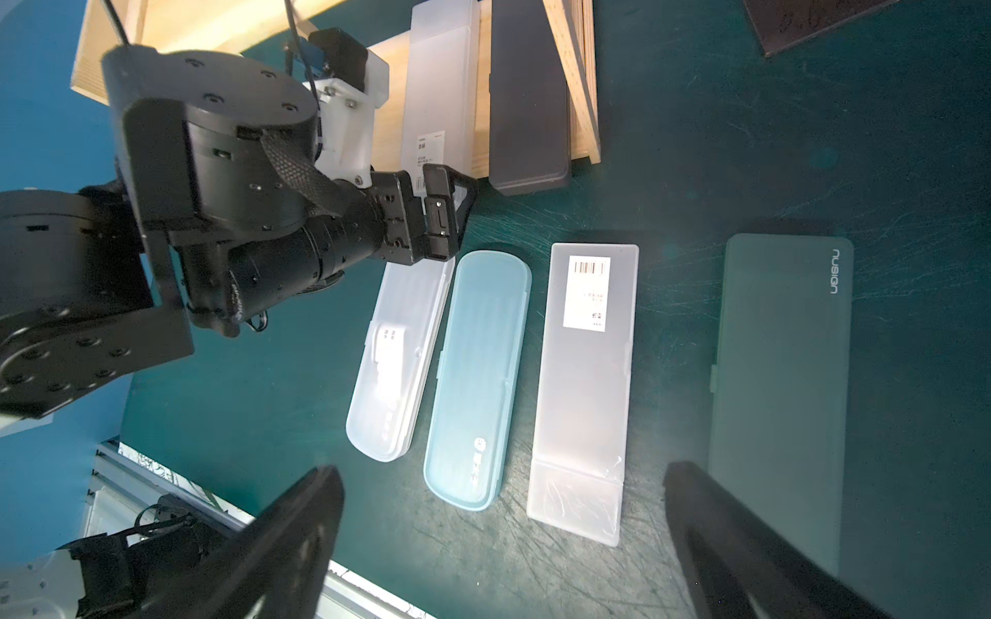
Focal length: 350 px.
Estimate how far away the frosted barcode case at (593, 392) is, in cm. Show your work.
Physical size: about 7.0 cm
Edges: (538, 388), (628, 396)
Size in the image = sqrt((628 - 538)^2 + (396 - 388)^2) = 90 px
Distance = focal length * physical size / size in the image = 350 * 7.0 / 90 = 27.2 cm
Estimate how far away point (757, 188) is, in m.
0.269
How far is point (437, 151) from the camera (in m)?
0.334
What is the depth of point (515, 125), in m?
0.309
